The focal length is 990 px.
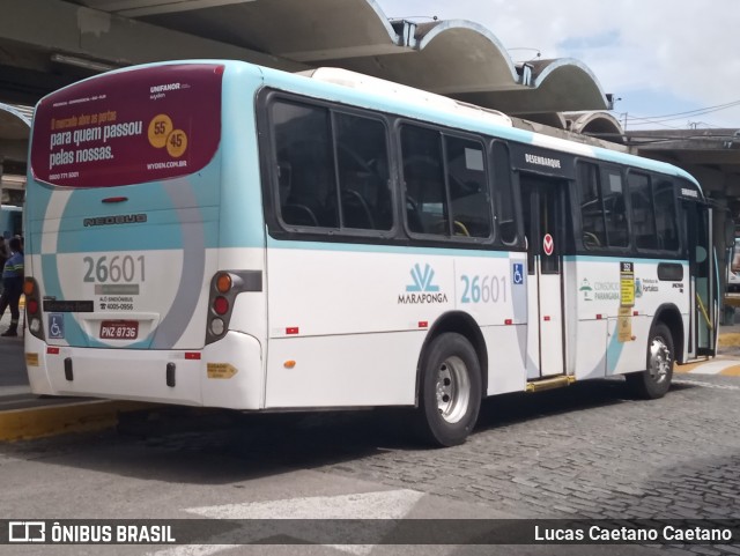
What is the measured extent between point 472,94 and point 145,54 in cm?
686

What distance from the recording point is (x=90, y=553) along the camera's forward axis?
5.42 m

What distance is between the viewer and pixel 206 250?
23.0 ft

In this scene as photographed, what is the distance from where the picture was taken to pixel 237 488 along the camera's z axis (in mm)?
6988

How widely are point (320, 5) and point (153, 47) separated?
2338 mm

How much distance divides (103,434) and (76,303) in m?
1.94

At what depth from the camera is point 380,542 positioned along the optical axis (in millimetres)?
5719

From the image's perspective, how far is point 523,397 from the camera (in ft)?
42.5

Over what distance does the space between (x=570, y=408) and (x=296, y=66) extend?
7161 millimetres

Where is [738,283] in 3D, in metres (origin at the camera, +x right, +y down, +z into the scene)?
(18.23, 0.29, 49.06)

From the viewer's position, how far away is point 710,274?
545 inches

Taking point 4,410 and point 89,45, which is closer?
point 4,410

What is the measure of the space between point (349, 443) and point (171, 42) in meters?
7.07

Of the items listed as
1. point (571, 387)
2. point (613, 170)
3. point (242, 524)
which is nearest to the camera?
point (242, 524)

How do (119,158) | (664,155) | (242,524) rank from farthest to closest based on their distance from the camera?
(664,155) > (119,158) > (242,524)

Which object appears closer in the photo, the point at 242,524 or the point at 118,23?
the point at 242,524

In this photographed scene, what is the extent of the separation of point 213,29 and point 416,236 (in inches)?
278

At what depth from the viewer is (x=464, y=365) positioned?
29.4 ft

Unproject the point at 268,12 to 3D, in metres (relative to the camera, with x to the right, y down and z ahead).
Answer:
(-1.38, -3.62, 13.48)

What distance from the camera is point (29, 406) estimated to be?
9172 mm

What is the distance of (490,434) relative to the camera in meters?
9.65

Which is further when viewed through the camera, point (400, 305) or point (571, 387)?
point (571, 387)

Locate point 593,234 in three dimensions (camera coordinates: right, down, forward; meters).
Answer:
(2.53, -0.50, 11.21)
